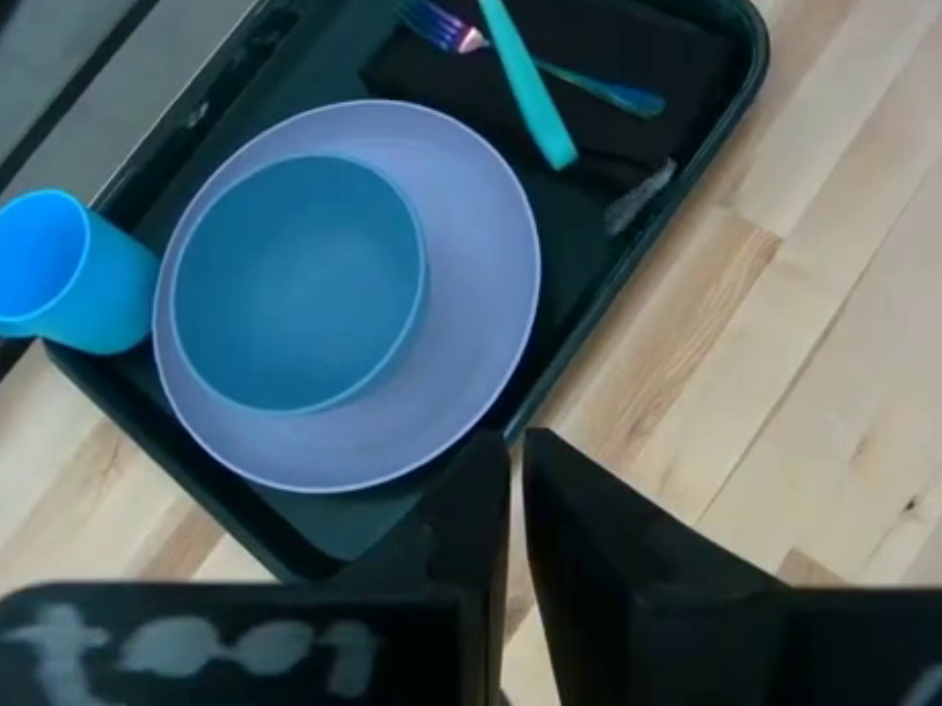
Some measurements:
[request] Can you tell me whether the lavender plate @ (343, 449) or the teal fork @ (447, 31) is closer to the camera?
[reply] the lavender plate
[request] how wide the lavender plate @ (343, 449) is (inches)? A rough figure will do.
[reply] 10 inches
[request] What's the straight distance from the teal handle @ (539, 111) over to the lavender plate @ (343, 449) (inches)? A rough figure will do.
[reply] 10 inches
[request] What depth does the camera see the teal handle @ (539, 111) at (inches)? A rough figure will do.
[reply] 17 inches
